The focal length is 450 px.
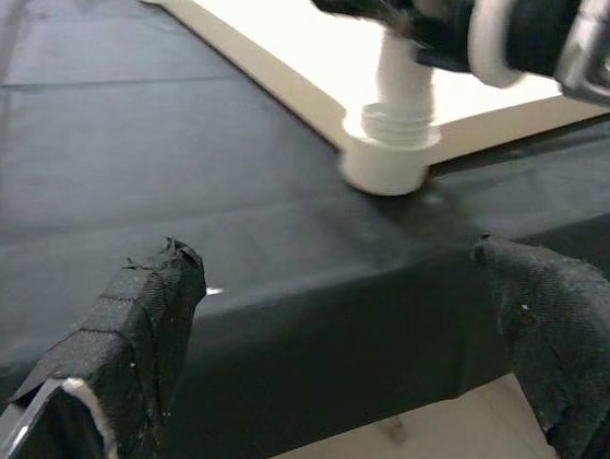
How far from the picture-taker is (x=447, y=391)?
0.926ft

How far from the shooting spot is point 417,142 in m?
0.255

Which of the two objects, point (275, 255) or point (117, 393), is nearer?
point (117, 393)

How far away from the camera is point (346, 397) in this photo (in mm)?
249

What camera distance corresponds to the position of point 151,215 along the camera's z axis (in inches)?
9.72

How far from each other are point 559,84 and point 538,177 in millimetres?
172

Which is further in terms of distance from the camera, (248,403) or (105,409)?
(248,403)

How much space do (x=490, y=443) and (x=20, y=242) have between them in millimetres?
873

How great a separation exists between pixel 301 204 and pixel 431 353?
0.116 metres

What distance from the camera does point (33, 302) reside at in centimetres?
20.0

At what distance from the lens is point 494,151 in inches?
12.65

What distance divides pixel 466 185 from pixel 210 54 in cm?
29.7

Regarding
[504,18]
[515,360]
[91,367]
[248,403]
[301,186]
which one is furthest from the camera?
[301,186]

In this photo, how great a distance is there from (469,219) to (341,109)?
0.368 ft

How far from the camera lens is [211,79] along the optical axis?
395 mm

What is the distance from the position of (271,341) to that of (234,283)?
0.033 metres

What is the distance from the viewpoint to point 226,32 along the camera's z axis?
1.383ft

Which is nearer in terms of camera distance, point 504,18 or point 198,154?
point 504,18

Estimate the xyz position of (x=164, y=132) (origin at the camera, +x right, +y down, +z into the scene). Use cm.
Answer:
(-10.2, -7.0, 31.8)

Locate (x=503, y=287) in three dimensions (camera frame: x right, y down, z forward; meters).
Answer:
(0.042, 0.013, 0.094)

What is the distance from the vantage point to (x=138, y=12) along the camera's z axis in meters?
0.550

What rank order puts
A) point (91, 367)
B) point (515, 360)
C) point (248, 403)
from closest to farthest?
1. point (91, 367)
2. point (515, 360)
3. point (248, 403)

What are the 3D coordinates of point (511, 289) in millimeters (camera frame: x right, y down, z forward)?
(43, 12, 91)
